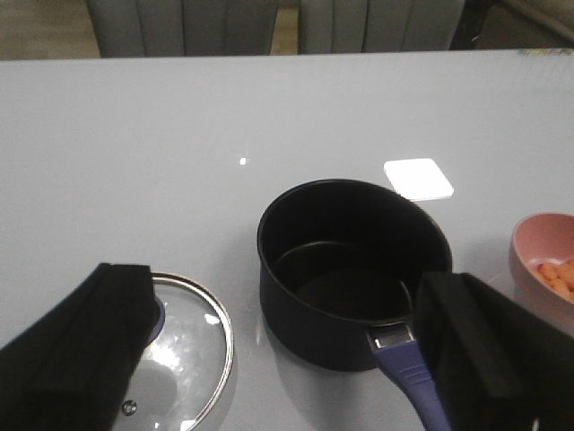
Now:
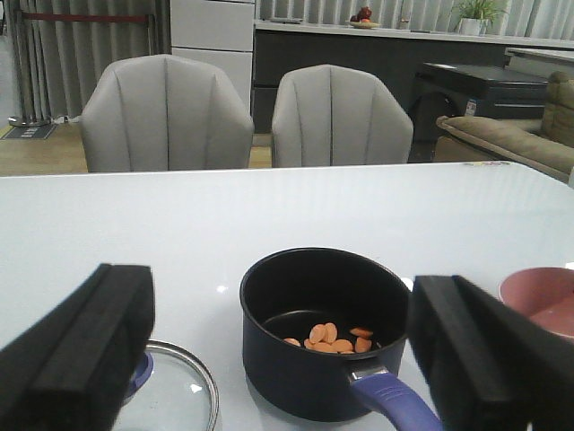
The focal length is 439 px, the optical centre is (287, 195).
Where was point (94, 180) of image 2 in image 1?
[101, 68]
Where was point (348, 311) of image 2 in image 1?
[373, 244]
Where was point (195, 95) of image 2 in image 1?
out of view
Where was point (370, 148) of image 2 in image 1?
[411, 22]
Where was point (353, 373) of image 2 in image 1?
[377, 339]
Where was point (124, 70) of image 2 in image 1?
out of view
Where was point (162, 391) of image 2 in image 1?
[179, 327]
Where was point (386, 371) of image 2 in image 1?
[411, 339]
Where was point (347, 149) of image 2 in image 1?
[384, 24]
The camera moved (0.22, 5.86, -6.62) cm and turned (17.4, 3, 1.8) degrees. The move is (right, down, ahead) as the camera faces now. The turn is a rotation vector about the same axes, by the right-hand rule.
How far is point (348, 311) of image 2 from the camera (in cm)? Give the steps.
Same point in image 1: (373, 244)
Lens distortion: small
Without the rotation = (373, 244) rotated by (-17.4, -3, -1.8) degrees = (359, 384)
Parallax in y = 384 − 311 = 73 px
Pixels from centre = 384 − 195 = 189 px
Depth = (focal length × move down − pixels from centre × move ahead) ÷ parallax = (439 × 5.86 − 189 × (-6.62)) ÷ 73 = (2572.54 − (-1251.18)) ÷ 73 = 3823.72 ÷ 73 = 52.4 cm
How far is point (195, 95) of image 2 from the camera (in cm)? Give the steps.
Same point in image 1: out of view, so can't triangulate
Depth by eye ≈ 131.6 cm
